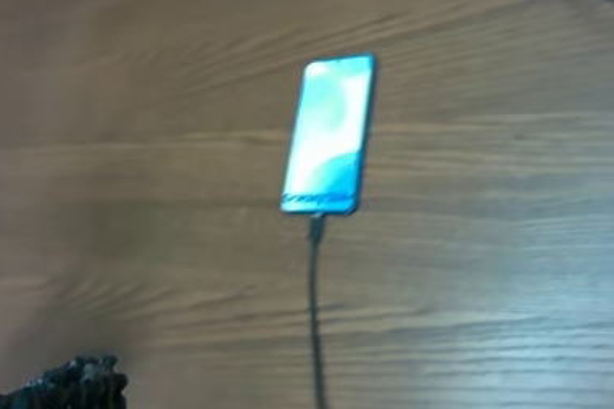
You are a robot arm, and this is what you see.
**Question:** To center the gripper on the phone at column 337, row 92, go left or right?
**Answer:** Left

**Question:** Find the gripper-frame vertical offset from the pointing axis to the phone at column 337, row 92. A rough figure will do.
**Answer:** 5 centimetres down

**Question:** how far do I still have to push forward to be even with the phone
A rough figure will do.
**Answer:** Around 42 centimetres

